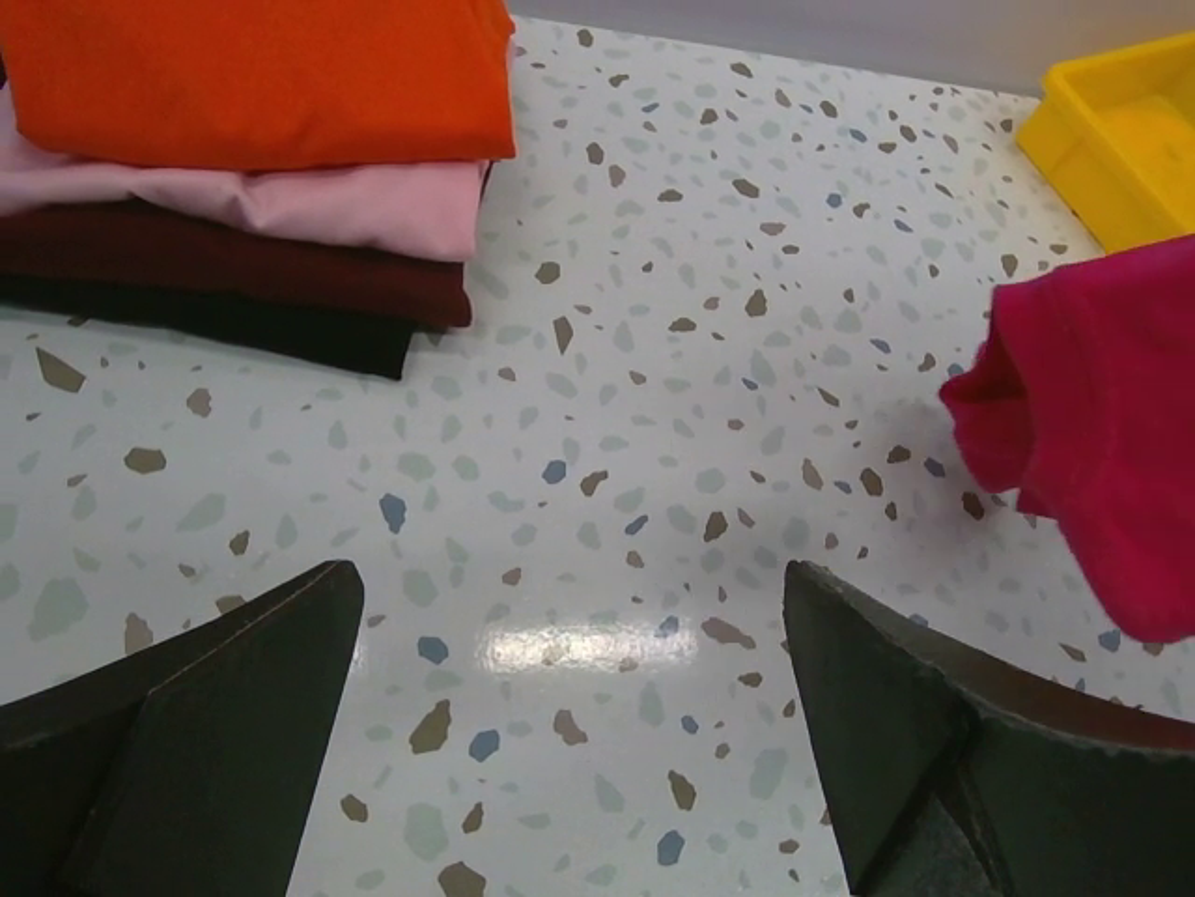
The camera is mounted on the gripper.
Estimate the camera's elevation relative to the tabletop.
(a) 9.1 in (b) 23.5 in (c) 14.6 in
(c) 14.6 in
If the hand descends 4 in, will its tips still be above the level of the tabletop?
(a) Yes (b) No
(a) Yes
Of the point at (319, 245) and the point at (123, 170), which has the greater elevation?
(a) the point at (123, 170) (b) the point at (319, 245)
(a) the point at (123, 170)
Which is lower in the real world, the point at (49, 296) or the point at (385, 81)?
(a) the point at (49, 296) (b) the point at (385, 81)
(a) the point at (49, 296)
